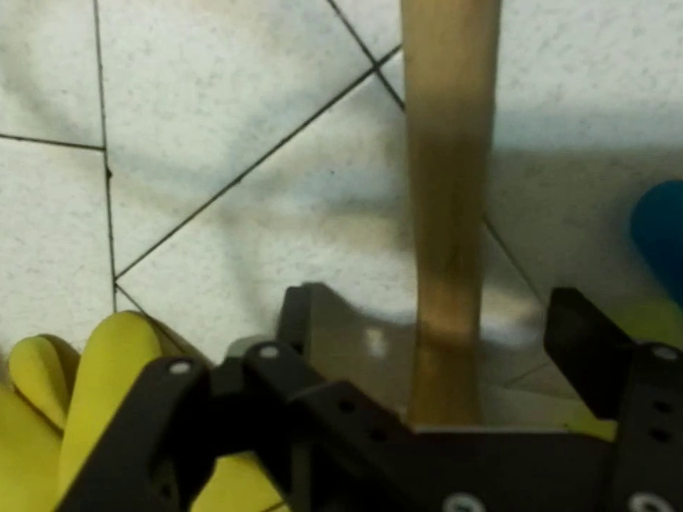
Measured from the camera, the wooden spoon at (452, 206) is 14.4 cm away.
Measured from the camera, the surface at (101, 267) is 16.9 cm away.
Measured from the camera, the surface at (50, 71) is 14.5 cm away.
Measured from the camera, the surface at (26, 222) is 16.4 cm away.
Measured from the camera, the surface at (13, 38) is 14.2 cm away.
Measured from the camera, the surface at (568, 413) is 18.0 cm away.
